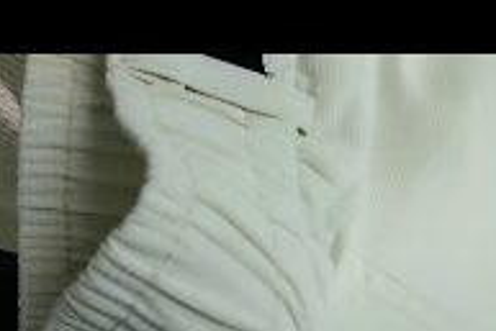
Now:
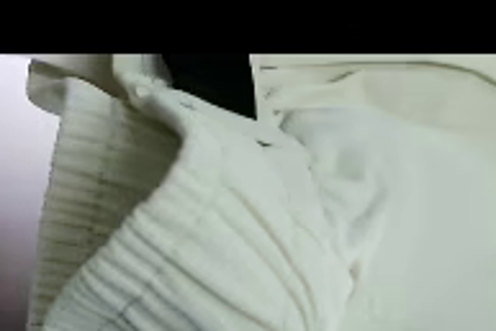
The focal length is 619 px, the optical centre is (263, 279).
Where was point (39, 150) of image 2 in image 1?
out of view
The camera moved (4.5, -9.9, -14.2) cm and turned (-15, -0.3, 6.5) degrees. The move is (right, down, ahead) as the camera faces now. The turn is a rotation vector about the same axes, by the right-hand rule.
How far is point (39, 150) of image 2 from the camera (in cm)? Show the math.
Same point in image 1: out of view, so can't triangulate
Depth ≈ 28.4 cm
